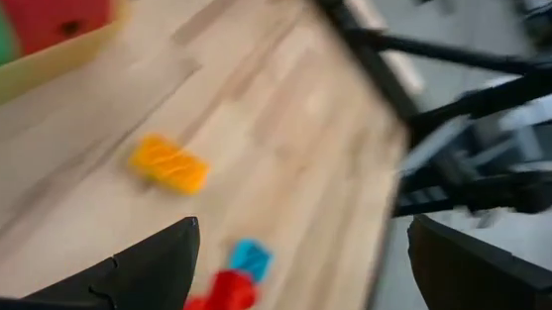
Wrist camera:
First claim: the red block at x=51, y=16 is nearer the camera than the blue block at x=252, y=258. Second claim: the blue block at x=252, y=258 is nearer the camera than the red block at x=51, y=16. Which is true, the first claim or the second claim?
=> The first claim
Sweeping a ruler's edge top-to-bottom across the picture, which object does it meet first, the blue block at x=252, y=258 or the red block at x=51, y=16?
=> The red block
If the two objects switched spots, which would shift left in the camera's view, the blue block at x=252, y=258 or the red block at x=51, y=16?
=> The blue block
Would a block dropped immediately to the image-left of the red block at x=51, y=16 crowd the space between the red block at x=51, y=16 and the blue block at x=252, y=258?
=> No
